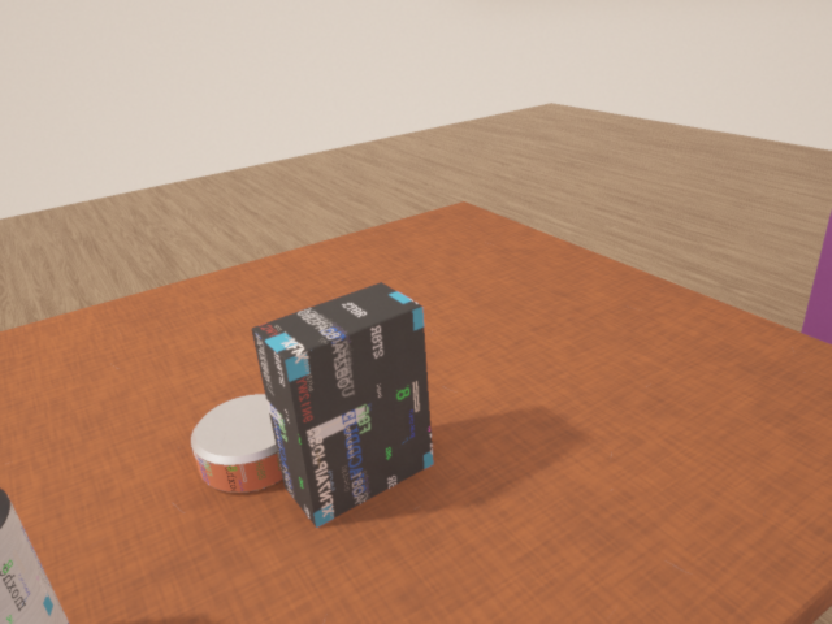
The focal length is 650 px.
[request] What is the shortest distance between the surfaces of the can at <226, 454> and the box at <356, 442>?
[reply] 0.005 meters
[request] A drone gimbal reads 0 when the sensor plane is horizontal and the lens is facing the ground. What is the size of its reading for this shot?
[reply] 62 degrees
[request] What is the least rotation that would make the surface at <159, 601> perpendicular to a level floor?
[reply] 90 degrees
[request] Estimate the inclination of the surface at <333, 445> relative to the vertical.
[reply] 0 degrees
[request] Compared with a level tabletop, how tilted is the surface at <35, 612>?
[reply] 90 degrees
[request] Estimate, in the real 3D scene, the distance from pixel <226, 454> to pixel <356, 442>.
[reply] 0.103 meters
